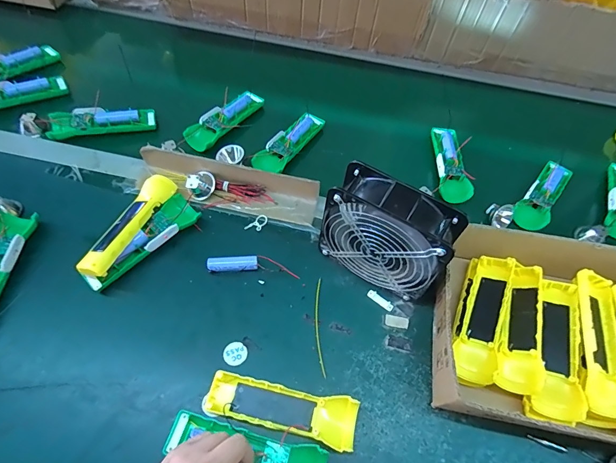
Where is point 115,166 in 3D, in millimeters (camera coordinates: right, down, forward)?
(-308, -103, 589)

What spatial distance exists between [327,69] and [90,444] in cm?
86.2

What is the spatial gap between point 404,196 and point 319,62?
62.4 centimetres

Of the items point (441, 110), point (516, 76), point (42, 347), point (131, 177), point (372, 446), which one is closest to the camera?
point (372, 446)

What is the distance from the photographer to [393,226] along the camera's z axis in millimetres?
401

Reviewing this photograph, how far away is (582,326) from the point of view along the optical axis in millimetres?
427

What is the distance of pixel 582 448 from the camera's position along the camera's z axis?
0.411 meters

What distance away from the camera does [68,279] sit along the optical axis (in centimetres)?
48.1

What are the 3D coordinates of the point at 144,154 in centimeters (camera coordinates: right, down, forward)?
(-25.4, -11.9, 57.0)

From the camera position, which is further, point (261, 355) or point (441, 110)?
point (441, 110)

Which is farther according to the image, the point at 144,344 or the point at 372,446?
the point at 144,344

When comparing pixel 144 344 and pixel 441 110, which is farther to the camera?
pixel 441 110

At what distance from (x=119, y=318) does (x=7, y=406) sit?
0.462 ft

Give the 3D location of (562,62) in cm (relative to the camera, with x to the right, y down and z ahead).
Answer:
(53.9, -35.6, 77.0)

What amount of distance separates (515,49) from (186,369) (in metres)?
0.864

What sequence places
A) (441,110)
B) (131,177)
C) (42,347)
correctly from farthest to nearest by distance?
1. (441,110)
2. (131,177)
3. (42,347)

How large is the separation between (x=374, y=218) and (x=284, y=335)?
185mm

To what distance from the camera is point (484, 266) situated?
1.603 feet

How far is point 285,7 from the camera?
2.573 feet

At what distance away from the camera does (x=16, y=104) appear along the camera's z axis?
650 mm

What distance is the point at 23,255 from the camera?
49.0 centimetres

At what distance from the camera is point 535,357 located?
40.7 cm

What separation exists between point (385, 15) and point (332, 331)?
0.660m
